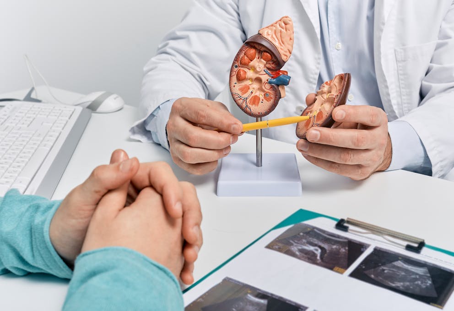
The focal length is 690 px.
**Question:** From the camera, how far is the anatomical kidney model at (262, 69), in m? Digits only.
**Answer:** 0.906

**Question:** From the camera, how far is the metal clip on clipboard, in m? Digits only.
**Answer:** 0.786

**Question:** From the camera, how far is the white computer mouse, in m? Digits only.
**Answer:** 1.247

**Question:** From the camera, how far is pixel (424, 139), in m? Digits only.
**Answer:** 0.982

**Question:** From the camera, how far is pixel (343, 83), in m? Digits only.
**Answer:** 0.870

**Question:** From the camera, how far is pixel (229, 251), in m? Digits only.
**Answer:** 0.780

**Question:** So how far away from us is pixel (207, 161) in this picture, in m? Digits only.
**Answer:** 0.920

